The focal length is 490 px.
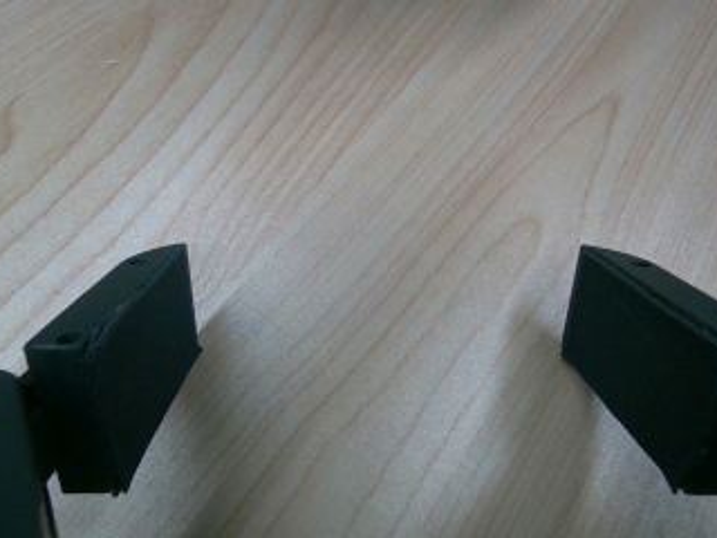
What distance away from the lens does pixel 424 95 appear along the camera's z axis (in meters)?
0.135

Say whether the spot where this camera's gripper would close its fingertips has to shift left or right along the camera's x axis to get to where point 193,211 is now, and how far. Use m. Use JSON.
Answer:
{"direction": "left", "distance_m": 0.046}

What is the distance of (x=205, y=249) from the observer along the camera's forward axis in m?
0.112

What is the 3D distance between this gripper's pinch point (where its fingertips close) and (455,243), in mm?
19

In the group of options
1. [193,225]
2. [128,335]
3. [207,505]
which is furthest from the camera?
[193,225]

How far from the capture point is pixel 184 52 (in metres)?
0.140

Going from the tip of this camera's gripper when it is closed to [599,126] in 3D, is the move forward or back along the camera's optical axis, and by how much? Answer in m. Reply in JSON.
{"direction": "forward", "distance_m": 0.021}

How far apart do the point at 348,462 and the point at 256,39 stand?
0.120 meters

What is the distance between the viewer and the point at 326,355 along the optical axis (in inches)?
4.03

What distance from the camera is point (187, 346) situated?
8.9 centimetres

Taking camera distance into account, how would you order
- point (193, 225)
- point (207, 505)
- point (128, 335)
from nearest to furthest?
1. point (128, 335)
2. point (207, 505)
3. point (193, 225)

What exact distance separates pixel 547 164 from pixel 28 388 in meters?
0.120

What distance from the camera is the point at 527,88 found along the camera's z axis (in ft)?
0.452

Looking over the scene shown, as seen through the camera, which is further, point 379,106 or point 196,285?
point 379,106

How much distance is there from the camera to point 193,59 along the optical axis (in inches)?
5.46

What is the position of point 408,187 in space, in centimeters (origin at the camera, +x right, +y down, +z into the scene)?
(1.2, -2.0, 12.2)

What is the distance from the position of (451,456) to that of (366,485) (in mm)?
17

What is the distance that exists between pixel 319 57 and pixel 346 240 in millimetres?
61

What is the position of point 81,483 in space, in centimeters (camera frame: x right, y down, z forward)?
(-3.8, 2.9, 6.5)

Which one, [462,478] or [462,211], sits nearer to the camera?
[462,478]

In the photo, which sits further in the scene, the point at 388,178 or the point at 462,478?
the point at 388,178

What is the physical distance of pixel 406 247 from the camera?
4.49 inches

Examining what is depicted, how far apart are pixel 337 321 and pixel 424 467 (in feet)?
0.112

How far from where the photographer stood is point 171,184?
12.0cm

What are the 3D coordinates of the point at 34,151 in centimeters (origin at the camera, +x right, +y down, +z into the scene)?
(-8.4, -3.1, 12.3)

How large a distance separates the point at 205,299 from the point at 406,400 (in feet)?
0.160

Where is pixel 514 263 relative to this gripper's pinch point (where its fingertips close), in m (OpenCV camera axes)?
(0.030, -0.003, 0.001)
